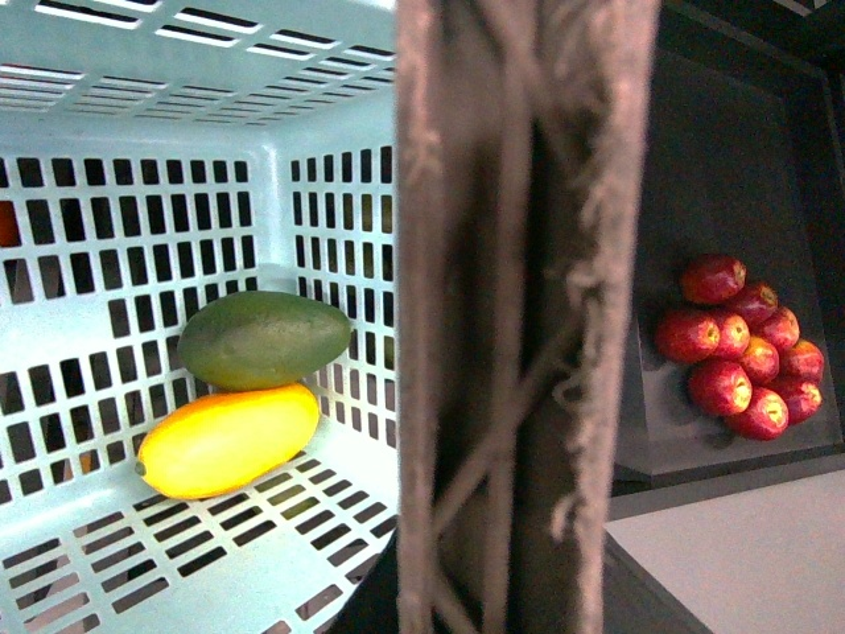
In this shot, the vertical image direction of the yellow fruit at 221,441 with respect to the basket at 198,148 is down.
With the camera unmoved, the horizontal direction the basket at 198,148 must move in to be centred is right.
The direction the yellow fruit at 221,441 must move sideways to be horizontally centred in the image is right.
